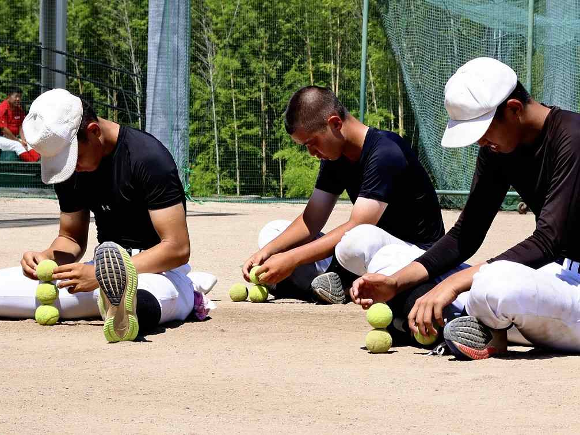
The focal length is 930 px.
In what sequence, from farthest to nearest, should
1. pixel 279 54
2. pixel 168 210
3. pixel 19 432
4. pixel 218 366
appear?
pixel 279 54, pixel 168 210, pixel 218 366, pixel 19 432

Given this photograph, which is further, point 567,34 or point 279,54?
point 279,54

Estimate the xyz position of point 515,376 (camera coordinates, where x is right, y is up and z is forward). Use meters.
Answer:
(0.80, -0.57, 3.33)

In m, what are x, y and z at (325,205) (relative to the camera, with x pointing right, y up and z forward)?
(0.21, 0.07, 5.50)

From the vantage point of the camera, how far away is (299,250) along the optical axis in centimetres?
506

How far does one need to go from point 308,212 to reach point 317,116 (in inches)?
28.6

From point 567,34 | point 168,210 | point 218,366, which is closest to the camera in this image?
point 218,366

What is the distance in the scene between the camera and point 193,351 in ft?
13.1

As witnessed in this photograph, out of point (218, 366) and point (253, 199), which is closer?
point (218, 366)

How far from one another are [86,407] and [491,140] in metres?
1.81

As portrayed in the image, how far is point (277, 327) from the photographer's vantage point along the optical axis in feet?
15.5

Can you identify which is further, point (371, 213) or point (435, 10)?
point (435, 10)

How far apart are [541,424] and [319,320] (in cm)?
231

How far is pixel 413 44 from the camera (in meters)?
14.1

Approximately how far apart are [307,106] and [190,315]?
1276mm

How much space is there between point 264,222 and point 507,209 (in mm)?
4366

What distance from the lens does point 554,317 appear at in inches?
139

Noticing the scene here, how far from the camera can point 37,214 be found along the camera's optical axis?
461 inches

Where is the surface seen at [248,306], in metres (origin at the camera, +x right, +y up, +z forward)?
(-0.24, -0.52, 5.45)

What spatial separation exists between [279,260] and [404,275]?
117 centimetres

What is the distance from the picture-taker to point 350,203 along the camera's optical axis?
14.4m

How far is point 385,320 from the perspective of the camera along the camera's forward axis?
3.92 metres

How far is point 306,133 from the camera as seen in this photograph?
503cm
